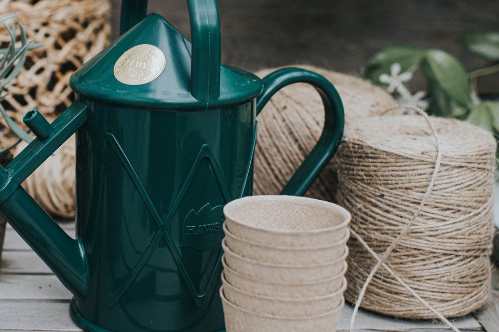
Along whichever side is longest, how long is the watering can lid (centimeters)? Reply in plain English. 11 cm end to end.
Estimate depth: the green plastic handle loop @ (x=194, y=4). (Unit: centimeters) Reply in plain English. Around 67 cm.
